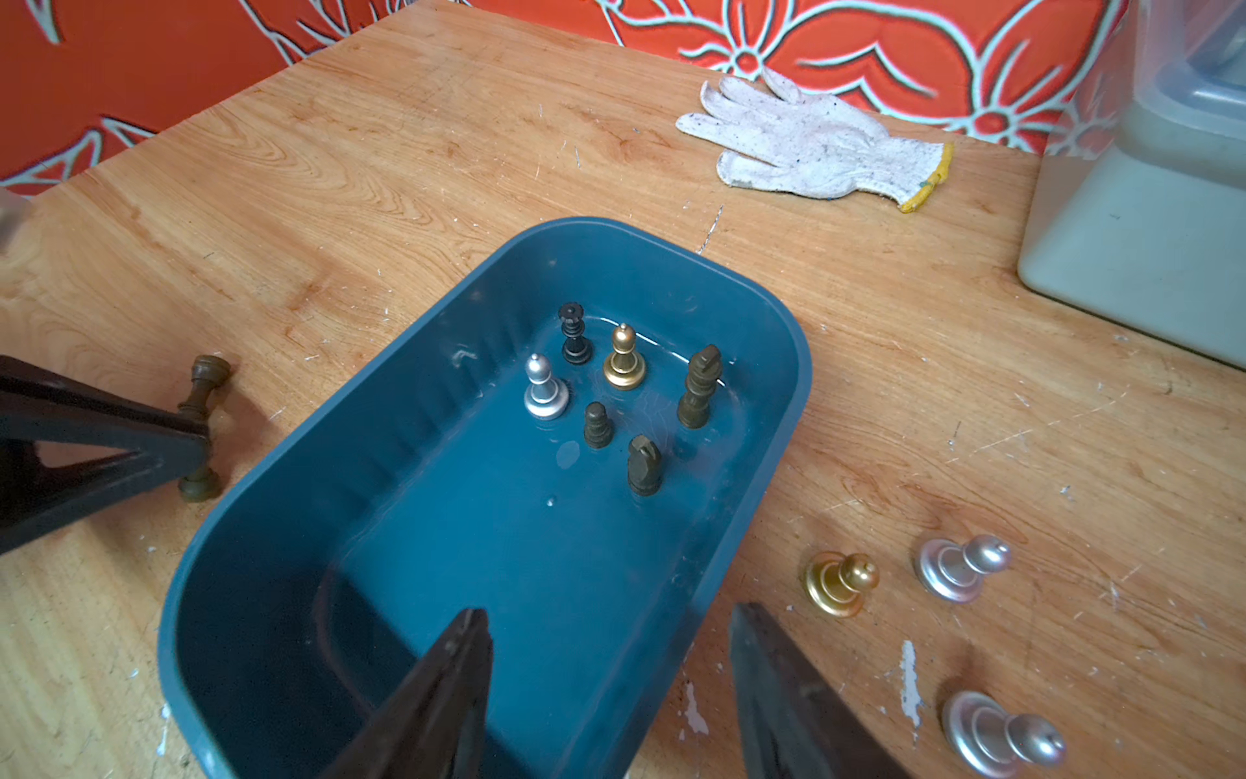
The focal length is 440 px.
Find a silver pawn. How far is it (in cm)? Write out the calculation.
Position in the image: (547, 396)
Edge pixels: (546, 358), (546, 419)
Size in pixels = 419 - 358 = 61 px
True size ≈ 3.5 cm
Depth = focal length * true size / size in pixels = 440 * 3.5 / 61 = 25.2 cm
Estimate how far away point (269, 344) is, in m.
0.294
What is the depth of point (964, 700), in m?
0.170
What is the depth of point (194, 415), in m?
0.255
